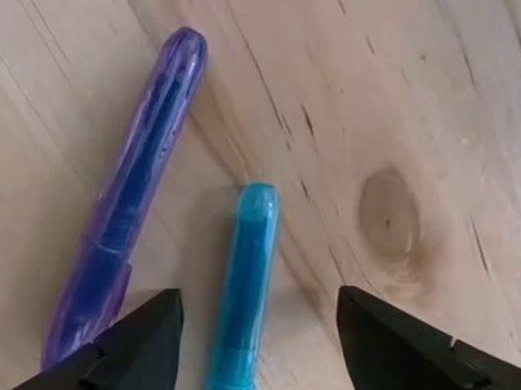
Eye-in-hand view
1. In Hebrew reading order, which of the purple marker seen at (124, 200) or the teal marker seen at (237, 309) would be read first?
the teal marker
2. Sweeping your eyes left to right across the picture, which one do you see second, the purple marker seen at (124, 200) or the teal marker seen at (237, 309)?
the teal marker
